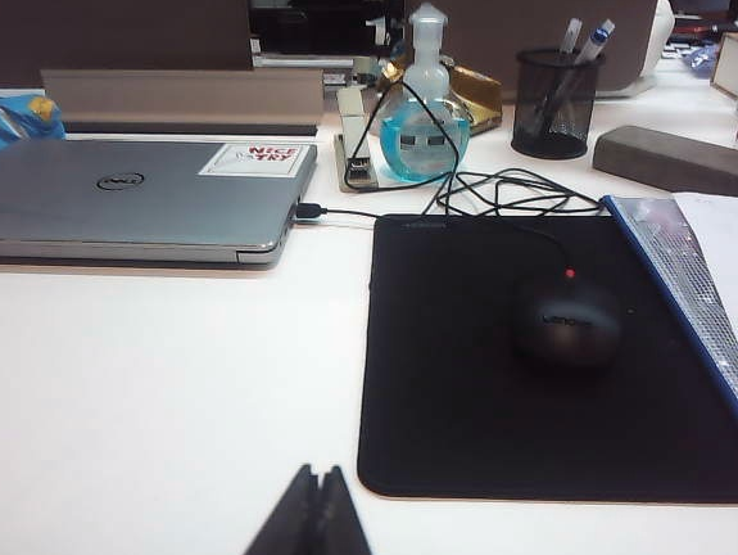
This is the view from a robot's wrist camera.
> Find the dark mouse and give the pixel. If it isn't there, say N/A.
column 566, row 320
